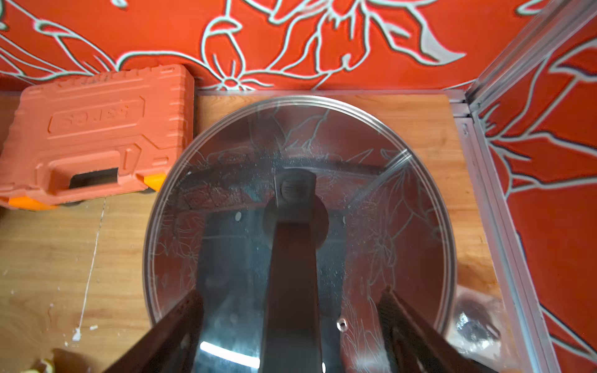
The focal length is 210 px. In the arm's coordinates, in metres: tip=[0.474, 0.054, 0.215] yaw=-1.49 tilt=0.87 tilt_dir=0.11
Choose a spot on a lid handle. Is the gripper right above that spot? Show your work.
Lid handle: at (291, 258)
Where the gripper would land: (295, 295)
Error right in the image ~ -0.003 m
Error up in the image ~ 0.020 m
Image right, in the arm's axes = (cos(yaw), sin(yaw)) = (cos(-1.49), sin(-1.49)) = (0.081, -0.997)
Image up, in the arm's axes = (-sin(yaw), cos(yaw)) = (0.997, 0.081)
Move = error right * image right + error up * image up = -0.003 * (0.081, -0.997) + 0.020 * (0.997, 0.081) = (0.020, 0.005) m
New position = tip + move = (0.474, 0.054) + (0.020, 0.005) = (0.494, 0.059) m
Distance to move = sqrt(0.020**2 + 0.005**2) = 0.021 m
Lined up (within 0.02 m)? 0.021 >= 0.02, so no
